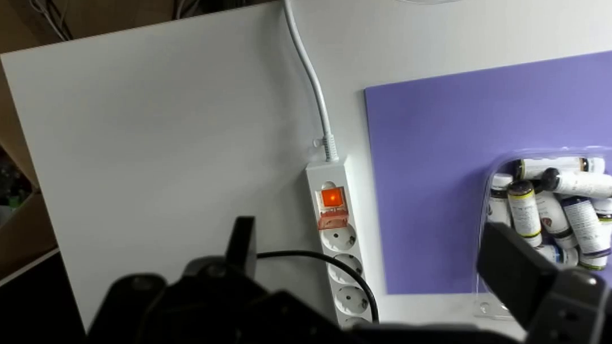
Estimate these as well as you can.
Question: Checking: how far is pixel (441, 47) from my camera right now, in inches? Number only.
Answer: 17.6

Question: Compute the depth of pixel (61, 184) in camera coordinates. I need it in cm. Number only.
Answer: 57.7

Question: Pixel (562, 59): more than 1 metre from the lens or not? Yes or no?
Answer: No

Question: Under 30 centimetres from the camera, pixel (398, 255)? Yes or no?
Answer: No

